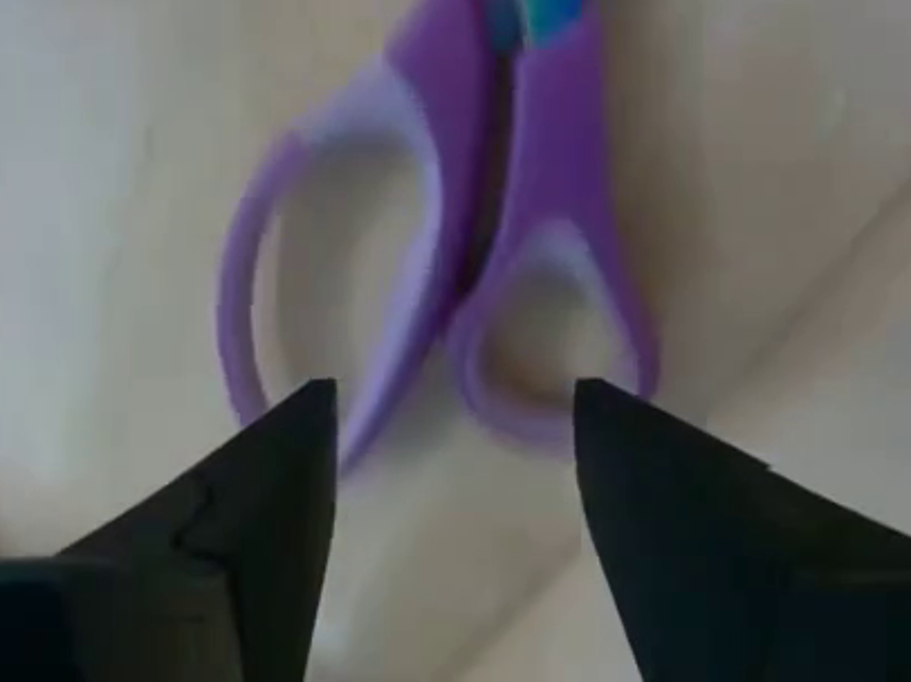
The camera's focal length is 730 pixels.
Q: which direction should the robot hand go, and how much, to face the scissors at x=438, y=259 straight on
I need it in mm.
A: left: 2 mm / up: 19 mm
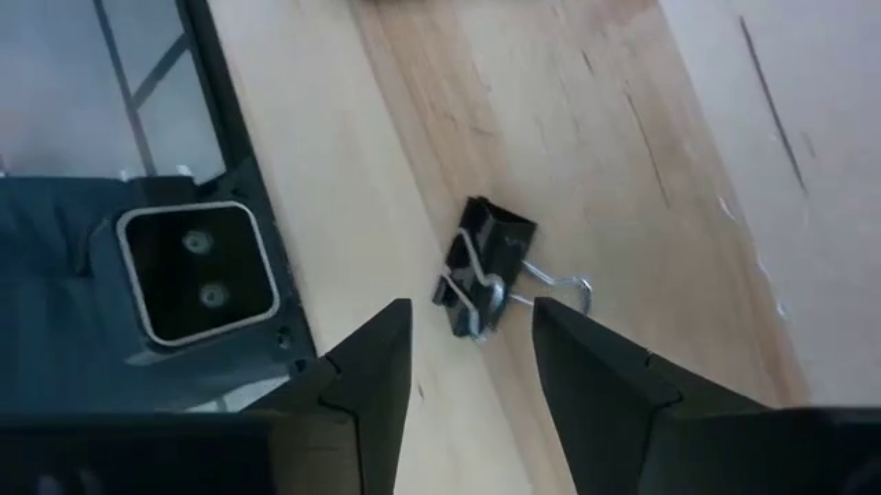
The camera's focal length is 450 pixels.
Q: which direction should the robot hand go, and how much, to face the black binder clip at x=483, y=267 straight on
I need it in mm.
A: right: 1 mm / up: 11 mm
